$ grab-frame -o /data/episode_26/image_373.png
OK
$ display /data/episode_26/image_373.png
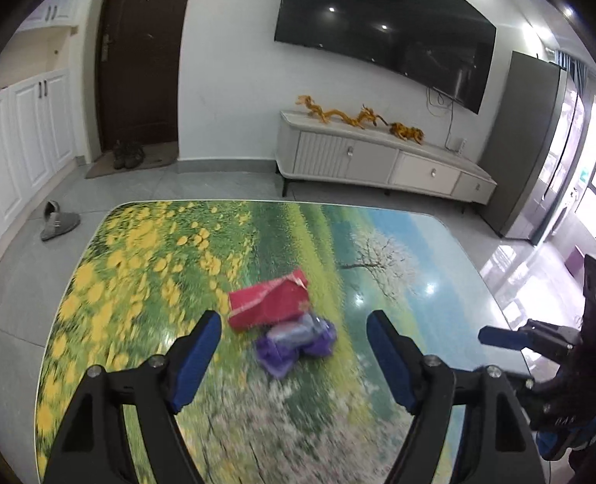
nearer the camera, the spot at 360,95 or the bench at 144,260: bench at 144,260
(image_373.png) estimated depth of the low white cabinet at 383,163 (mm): 1212
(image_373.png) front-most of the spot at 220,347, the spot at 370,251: spot at 220,347
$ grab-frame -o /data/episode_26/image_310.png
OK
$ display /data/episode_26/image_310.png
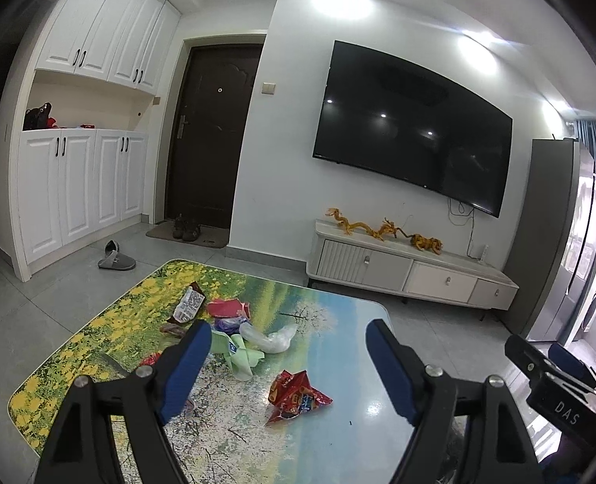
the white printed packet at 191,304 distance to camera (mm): 404
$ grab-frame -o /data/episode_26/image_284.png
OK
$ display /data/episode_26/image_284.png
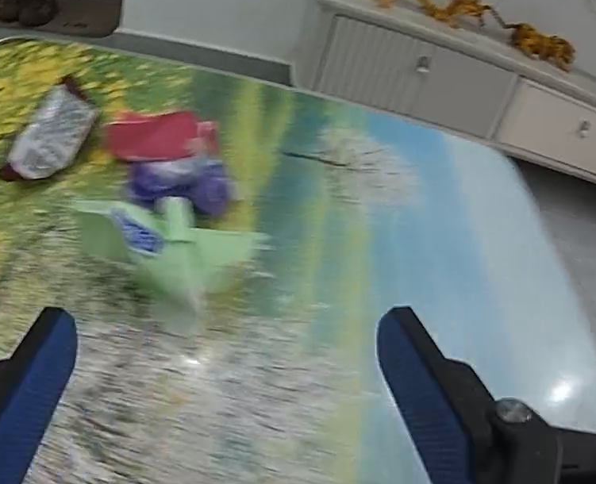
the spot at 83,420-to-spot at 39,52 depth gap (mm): 235
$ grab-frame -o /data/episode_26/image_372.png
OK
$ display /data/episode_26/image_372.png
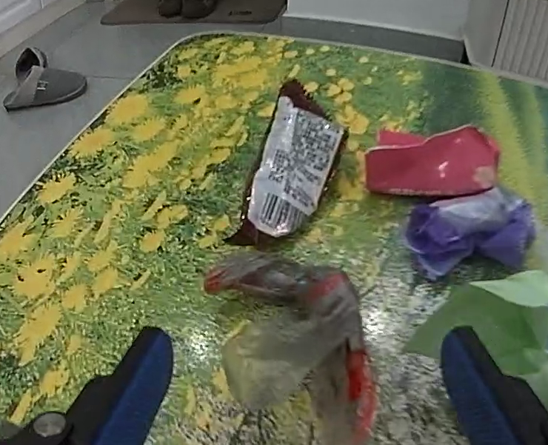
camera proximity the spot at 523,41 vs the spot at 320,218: spot at 320,218
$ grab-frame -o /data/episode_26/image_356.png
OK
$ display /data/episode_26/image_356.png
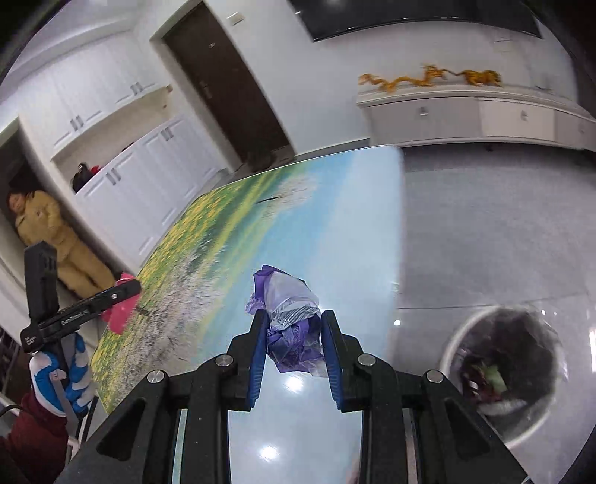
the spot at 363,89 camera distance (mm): 1029
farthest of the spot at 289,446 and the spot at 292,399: spot at 292,399
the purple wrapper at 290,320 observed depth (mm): 111
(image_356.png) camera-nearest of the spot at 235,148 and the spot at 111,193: spot at 111,193
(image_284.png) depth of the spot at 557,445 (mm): 70
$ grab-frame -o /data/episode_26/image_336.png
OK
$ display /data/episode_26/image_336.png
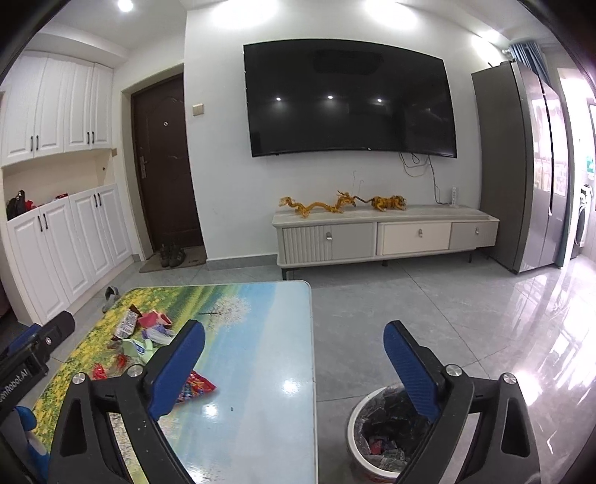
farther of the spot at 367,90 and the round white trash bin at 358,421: spot at 367,90
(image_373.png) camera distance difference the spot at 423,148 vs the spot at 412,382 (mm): 1191
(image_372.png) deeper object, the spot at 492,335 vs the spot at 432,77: spot at 432,77
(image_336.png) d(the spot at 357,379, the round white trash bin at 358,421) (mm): 402
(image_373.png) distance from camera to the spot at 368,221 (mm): 348
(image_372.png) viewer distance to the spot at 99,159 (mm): 279
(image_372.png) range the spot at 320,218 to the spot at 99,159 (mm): 149
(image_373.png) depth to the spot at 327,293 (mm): 237
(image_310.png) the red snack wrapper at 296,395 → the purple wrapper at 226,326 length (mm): 176
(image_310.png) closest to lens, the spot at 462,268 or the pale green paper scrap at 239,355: pale green paper scrap at 239,355
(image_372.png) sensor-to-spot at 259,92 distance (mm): 331
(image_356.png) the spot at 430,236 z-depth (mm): 734
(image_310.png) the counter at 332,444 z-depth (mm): 219
